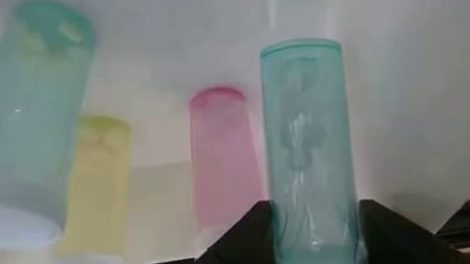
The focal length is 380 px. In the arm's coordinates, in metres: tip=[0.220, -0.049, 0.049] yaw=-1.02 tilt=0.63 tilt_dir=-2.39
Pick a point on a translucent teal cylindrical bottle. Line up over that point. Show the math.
Translucent teal cylindrical bottle: at (310, 160)
Going straight down, the gripper lands at: (281, 69)
Gap right in the image: about -0.002 m
Gap up in the image: about 0.022 m, after correcting for the viewing angle (in raw pixels, the point is below the landing spot)
Image right, in the arm's axes = (cos(yaw), sin(yaw)) = (cos(-1.02), sin(-1.02)) = (0.523, -0.852)
Image up, in the arm's axes = (-sin(yaw), cos(yaw)) = (0.852, 0.523)
Move = gap right * image right + gap up * image up = -0.002 * (0.523, -0.852) + 0.022 * (0.852, 0.523) = (0.018, 0.013) m
New position = tip + move = (0.220, -0.049) + (0.018, 0.013) = (0.238, -0.036) m
Length of the move = sqrt(0.018^2 + 0.013^2) = 0.022 m
Lined up to begin with (within 0.02 m)? 0.022 >= 0.02, so no
